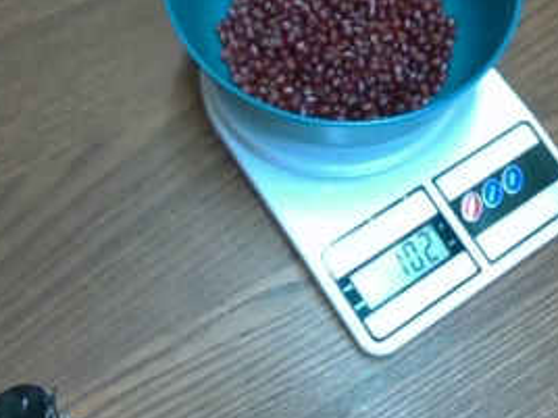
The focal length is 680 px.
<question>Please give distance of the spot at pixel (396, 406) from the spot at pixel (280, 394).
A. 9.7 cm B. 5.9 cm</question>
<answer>B.</answer>
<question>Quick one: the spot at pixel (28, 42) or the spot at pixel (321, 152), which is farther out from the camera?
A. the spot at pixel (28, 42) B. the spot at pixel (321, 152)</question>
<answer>A.</answer>
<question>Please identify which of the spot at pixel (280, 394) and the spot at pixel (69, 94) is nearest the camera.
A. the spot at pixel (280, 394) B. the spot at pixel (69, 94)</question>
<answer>A.</answer>
